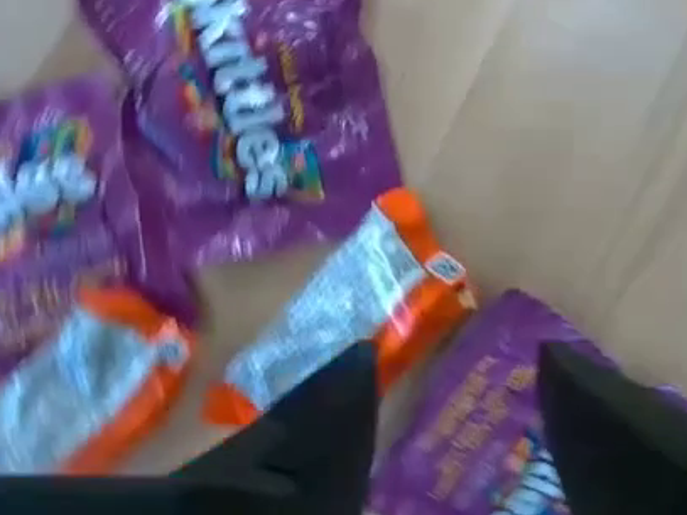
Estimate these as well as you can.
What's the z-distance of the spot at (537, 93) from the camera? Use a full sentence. The distance between the lens and the spot at (537, 93) is 148 millimetres.
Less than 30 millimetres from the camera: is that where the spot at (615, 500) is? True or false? False
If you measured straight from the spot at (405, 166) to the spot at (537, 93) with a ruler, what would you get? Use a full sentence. The segment joining the spot at (405, 166) and the spot at (537, 93) has a length of 42 millimetres.
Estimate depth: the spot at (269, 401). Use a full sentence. The distance between the lens and the spot at (269, 401) is 159 millimetres.
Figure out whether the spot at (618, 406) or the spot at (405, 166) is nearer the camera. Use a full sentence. For the spot at (405, 166) versus the spot at (618, 406), closer to the camera is the spot at (618, 406).
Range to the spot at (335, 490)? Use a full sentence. Along the camera's viewing axis, the spot at (335, 490) is 69 millimetres out.
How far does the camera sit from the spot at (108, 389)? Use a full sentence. Measured from the camera, the spot at (108, 389) is 156 millimetres away.
